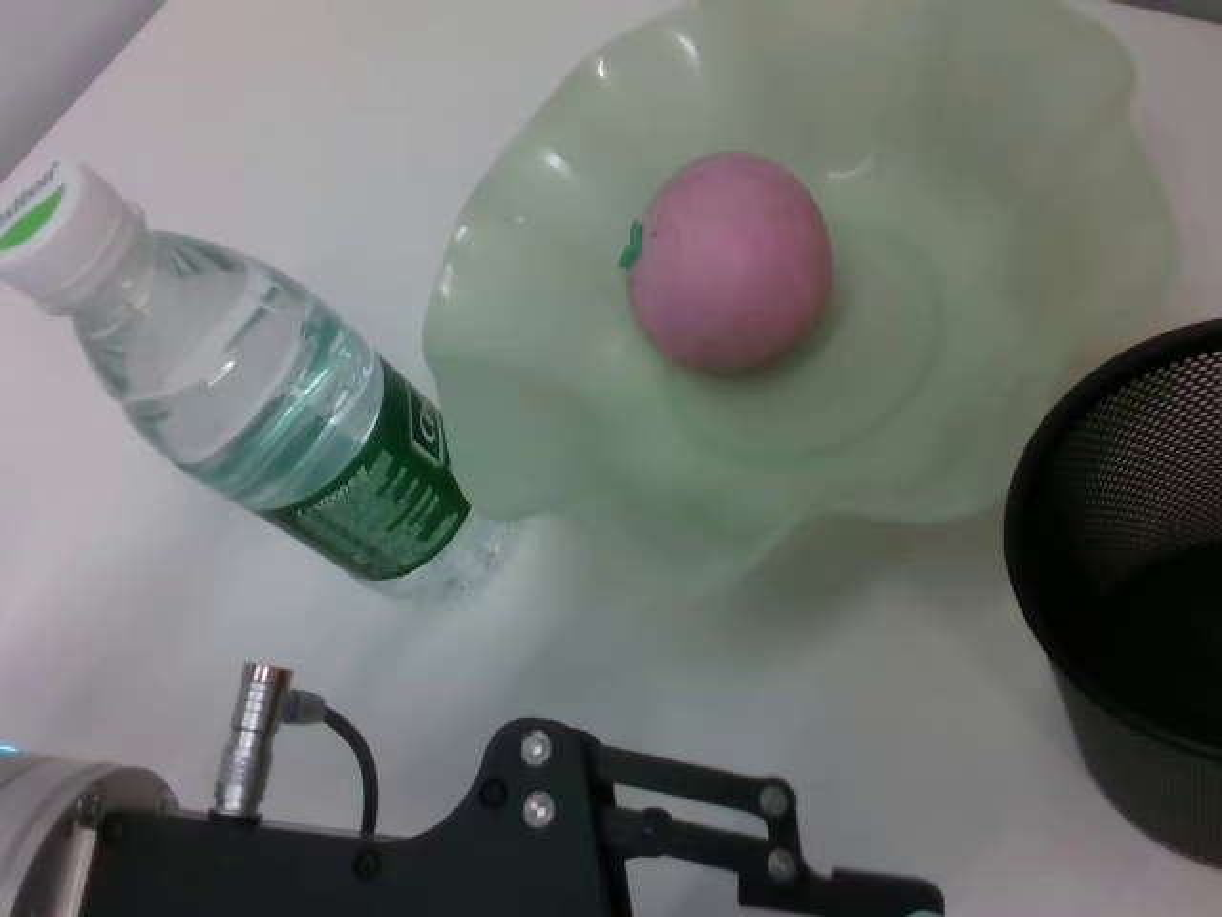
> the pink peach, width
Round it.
6 centimeters
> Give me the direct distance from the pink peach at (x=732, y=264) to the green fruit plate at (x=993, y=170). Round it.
9 centimeters
